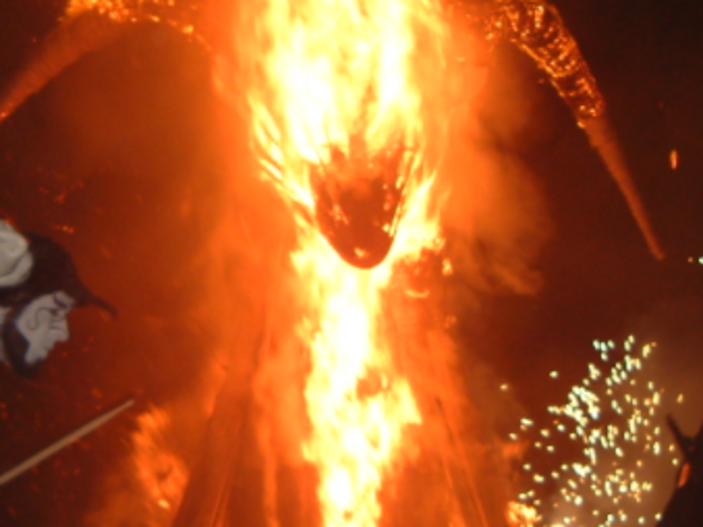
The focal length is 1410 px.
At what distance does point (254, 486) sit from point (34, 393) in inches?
198

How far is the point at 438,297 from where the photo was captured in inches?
372

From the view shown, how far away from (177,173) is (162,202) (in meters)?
0.27

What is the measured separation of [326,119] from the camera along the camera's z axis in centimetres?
916

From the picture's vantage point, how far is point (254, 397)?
894cm

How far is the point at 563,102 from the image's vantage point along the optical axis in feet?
34.2

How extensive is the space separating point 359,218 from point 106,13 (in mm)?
2268

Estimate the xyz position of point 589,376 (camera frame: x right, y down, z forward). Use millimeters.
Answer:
(1890, 903, 11298)

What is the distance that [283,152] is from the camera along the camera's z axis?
9161mm

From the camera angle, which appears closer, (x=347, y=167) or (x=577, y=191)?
(x=347, y=167)

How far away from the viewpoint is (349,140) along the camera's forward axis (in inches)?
360

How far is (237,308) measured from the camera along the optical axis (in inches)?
406

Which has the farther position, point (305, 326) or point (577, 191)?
point (577, 191)

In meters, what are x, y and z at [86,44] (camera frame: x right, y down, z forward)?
(-1.83, -1.50, 9.68)

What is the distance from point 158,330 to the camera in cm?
1089

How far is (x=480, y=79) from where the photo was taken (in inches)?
388

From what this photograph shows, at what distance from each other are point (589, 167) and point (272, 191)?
2757mm

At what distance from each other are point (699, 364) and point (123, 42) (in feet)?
17.2

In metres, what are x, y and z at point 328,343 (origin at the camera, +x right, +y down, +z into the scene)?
(-0.15, 0.52, 9.18)

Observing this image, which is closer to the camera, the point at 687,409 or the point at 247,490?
the point at 247,490

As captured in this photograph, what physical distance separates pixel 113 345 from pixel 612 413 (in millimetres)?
4169
